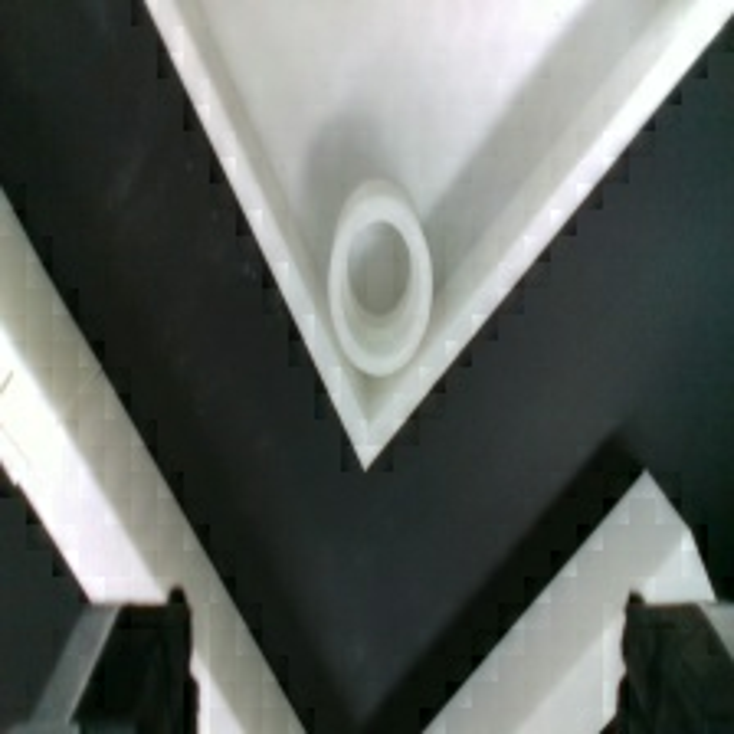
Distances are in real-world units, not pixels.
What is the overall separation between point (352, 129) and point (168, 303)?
0.076 m

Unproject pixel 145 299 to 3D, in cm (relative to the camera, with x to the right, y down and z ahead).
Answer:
(-8.3, -1.3, 19.0)

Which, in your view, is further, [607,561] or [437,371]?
[607,561]

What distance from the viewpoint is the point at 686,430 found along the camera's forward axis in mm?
205

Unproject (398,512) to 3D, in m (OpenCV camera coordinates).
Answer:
(0.010, 0.034, 0.207)

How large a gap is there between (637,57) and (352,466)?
127 millimetres

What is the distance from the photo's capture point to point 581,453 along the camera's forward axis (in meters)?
0.205

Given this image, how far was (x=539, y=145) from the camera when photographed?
18.2 cm

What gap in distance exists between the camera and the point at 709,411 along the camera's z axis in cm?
20.4

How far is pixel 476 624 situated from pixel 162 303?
0.144m

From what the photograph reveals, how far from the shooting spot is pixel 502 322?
0.640ft

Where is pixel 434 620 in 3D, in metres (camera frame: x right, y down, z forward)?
(0.026, 0.061, 0.215)

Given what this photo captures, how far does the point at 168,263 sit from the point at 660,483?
0.196 meters

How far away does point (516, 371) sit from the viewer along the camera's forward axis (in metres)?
0.198

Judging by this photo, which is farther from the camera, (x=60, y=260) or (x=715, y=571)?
(x=715, y=571)

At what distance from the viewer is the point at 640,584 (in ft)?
0.603

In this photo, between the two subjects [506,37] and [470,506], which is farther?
[470,506]

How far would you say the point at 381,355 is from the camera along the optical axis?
16.5cm

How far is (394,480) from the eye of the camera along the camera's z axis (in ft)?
0.671

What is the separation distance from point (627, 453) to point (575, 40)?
0.092m

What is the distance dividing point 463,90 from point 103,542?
0.495ft
